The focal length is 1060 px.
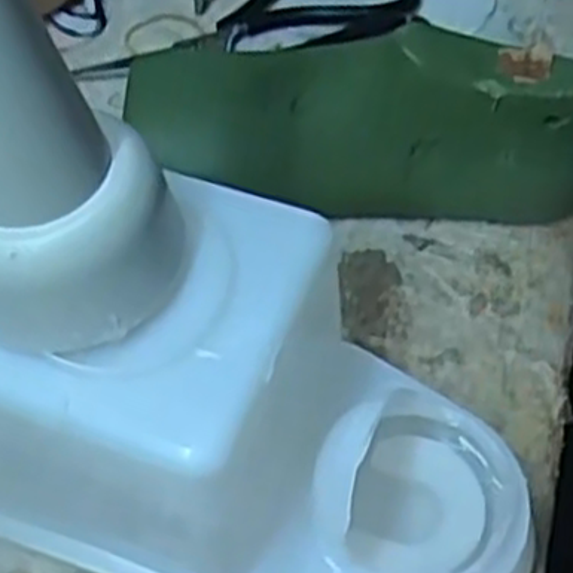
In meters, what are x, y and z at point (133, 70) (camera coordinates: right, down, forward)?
(-0.076, -0.107, 0.521)

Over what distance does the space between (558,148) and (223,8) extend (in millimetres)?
215

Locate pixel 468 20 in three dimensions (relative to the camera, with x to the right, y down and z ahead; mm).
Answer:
(97, -142, 561)

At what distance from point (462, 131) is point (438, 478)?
147 millimetres

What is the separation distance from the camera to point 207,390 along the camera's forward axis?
12.10 inches

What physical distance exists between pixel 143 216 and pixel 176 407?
5.7 centimetres

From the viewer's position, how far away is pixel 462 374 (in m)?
0.434

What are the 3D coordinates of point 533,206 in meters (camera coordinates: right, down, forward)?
(0.109, -0.036, 0.467)

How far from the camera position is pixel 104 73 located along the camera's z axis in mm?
533

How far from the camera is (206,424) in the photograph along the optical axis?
0.303 metres

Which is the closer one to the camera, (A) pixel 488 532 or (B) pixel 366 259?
(A) pixel 488 532

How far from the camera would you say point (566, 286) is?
460 millimetres

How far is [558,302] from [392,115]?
0.351 feet

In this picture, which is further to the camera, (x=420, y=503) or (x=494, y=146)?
(x=494, y=146)

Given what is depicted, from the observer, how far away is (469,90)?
1.410ft

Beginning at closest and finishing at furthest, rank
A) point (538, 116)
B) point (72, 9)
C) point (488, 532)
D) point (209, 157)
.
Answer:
point (488, 532) < point (538, 116) < point (209, 157) < point (72, 9)

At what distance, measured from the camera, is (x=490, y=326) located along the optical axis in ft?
1.470

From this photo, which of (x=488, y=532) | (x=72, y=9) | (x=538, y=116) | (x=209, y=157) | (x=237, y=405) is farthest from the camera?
(x=72, y=9)

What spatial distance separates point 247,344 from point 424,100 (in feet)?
0.554

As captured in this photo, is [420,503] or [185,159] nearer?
[420,503]

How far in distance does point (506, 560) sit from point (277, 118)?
218mm

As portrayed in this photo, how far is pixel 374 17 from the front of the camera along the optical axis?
0.547 meters

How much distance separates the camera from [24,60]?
263 mm
